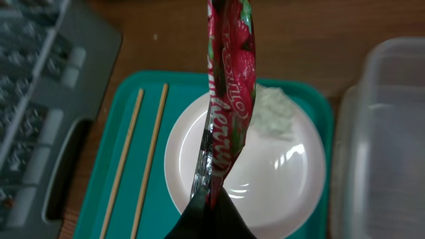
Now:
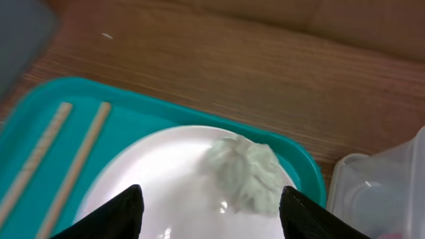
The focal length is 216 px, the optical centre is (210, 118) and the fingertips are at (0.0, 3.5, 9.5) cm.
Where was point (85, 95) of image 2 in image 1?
[150, 82]
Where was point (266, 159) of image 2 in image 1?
[277, 96]
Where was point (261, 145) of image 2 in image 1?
[273, 88]
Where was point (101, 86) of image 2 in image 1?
[159, 73]
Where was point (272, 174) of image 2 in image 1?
[282, 106]
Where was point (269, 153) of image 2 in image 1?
[279, 92]
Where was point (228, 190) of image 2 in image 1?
[253, 122]
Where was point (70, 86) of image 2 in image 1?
[140, 78]
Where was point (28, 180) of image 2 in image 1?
[129, 142]
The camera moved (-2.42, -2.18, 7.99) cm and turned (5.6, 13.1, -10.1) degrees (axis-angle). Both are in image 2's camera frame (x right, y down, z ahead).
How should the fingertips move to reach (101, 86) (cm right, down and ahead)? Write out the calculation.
In image 1: (159, 73)
Lens distortion: small, but there's too little parallax to triangulate reliably
Estimated depth ≈ 21.8 cm
Right of the camera = (x − centre x) × depth ÷ focal length = (101 − 210) × 21.8 ÷ 216 = -11.0 cm
Down from the camera = (y − centre y) × depth ÷ focal length = (86 − 118) × 21.8 ÷ 216 = -3.2 cm
From the fingertips = (right, down, depth) − fingertips = (-11.0, -3.2, 21.8) − (0.0, 3.5, 9.5) = (-11.0, -6.7, 12.3) cm
Between the fingers? no
